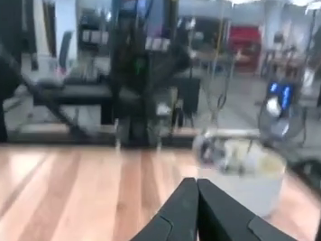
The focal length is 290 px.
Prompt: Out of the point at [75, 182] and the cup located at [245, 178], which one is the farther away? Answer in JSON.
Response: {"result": "point at [75, 182]"}

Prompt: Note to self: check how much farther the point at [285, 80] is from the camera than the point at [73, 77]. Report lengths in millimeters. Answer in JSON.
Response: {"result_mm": 3362}

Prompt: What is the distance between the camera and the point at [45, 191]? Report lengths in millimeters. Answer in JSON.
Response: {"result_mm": 536}

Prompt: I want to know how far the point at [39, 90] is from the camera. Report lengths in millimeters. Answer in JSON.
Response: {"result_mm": 719}

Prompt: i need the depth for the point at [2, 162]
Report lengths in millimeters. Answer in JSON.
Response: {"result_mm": 648}

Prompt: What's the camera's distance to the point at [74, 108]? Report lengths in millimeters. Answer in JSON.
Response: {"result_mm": 1106}

